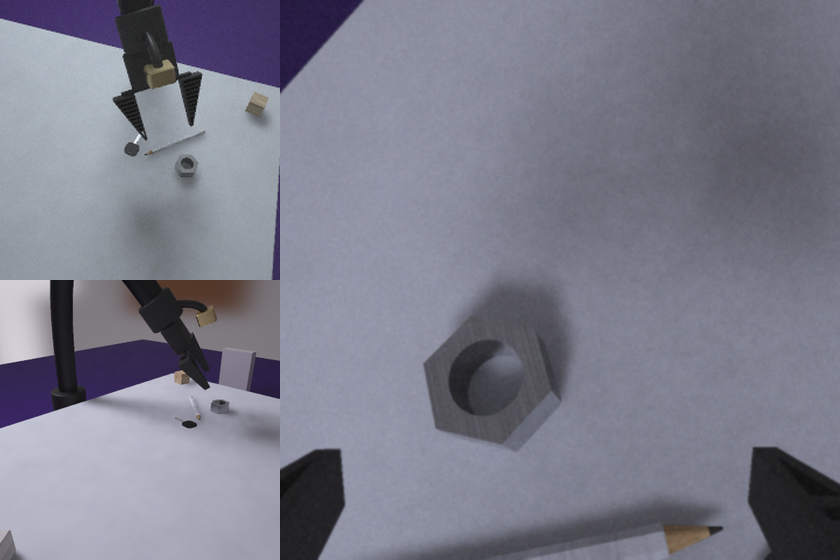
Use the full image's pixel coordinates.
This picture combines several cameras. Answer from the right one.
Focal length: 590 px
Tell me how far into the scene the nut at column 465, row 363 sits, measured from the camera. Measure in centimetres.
20.3 centimetres
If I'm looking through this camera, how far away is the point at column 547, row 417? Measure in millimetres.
201 millimetres
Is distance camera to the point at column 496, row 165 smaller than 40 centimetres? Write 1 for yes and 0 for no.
1
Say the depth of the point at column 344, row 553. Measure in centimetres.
19.7 centimetres
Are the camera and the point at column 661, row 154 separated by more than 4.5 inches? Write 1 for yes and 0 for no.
1
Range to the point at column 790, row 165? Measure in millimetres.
224 millimetres
